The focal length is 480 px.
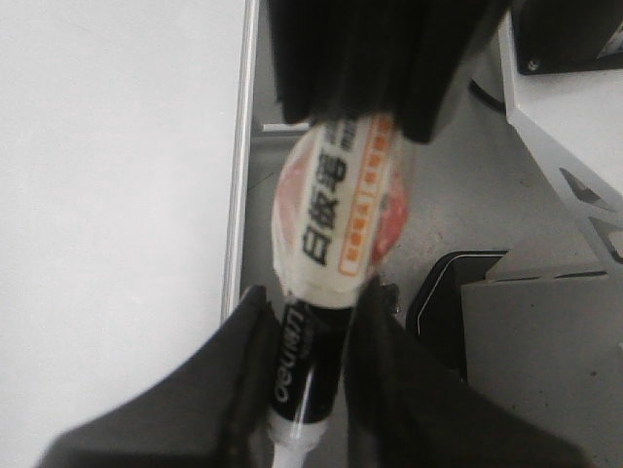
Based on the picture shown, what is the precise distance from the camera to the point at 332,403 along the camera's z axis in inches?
4.15

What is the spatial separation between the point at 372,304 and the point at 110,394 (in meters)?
0.28

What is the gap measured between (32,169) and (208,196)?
0.454 ft

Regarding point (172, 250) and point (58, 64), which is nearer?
point (58, 64)

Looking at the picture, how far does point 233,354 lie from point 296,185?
35 millimetres

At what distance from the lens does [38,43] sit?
31.5cm

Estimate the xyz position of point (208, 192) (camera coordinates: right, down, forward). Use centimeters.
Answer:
(-8.9, -1.7, 40.9)

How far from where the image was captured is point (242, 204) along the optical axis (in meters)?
0.43

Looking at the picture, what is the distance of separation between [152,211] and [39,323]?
0.11 m

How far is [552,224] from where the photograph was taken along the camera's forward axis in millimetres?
1096

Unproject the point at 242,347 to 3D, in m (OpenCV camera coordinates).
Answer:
(-0.013, 0.025, 0.090)

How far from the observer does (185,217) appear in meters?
0.39

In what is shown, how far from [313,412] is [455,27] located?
7.9 centimetres

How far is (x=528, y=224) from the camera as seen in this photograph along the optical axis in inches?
43.37

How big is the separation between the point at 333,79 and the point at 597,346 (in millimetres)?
544

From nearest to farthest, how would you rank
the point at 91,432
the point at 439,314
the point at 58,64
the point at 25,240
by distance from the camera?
the point at 91,432 < the point at 25,240 < the point at 58,64 < the point at 439,314

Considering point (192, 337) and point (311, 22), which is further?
point (192, 337)

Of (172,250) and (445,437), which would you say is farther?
(172,250)

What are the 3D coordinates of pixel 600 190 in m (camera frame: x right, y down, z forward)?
(0.222, -0.017, 0.371)

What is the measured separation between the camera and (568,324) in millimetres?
557

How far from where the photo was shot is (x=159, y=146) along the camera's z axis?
1.236ft

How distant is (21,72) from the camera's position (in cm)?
30.4

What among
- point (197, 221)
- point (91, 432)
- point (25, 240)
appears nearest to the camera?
point (91, 432)
